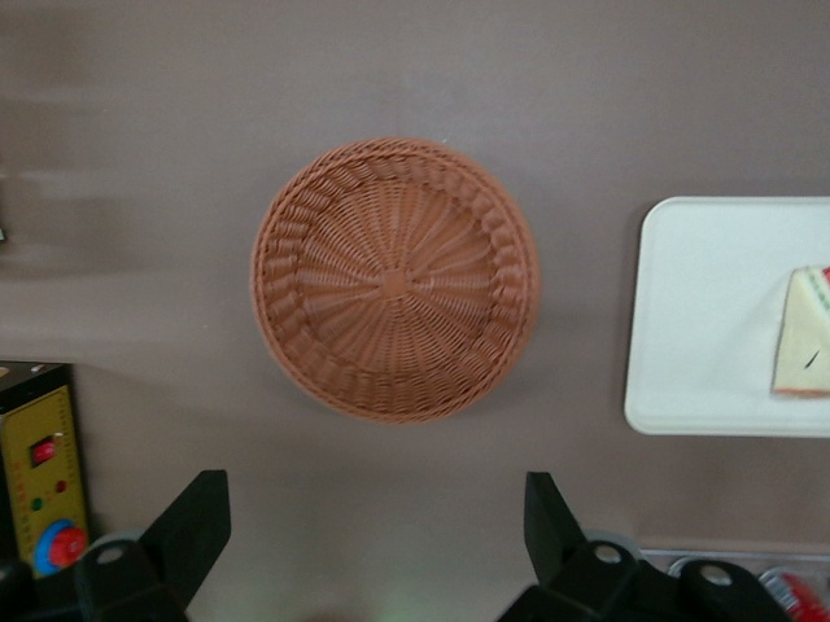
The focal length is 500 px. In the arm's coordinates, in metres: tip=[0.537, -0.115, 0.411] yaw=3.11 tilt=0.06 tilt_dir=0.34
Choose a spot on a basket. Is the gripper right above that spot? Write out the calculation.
Basket: at (394, 279)
Where the gripper would land: (426, 297)
Error right in the image ≈ -0.034 m
Error up in the image ≈ 0.021 m
Image right, in the arm's axes = (cos(yaw), sin(yaw)) = (cos(3.11), sin(3.11)) = (-1.000, 0.032)
Image up, in the arm's axes = (-sin(yaw), cos(yaw)) = (-0.032, -1.000)
Move = error right × image right + error up × image up = -0.034 × (-1.000, 0.032) + 0.021 × (-0.032, -1.000) = (0.033, -0.022) m
New position = tip + move = (0.537, -0.115) + (0.033, -0.022) = (0.570, -0.137) m
Distance to move = √(0.033² + (-0.022)²) = 0.040 m
Lined up (within 0.02 m)? 0.040 ≥ 0.02, so no
